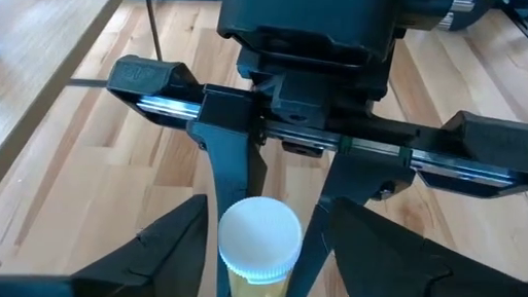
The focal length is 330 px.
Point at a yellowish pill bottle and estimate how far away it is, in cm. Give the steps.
Position in the image: (258, 223)
Edges: (226, 264), (293, 264)
Apparent span = 293 - 226 = 67 px
Physical span ≈ 1.8 cm
Distance = focal length × physical span / apparent span = 330 × 1.8 / 67 = 8.9 cm
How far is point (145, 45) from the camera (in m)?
0.476
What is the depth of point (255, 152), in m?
0.149
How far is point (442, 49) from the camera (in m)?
0.468
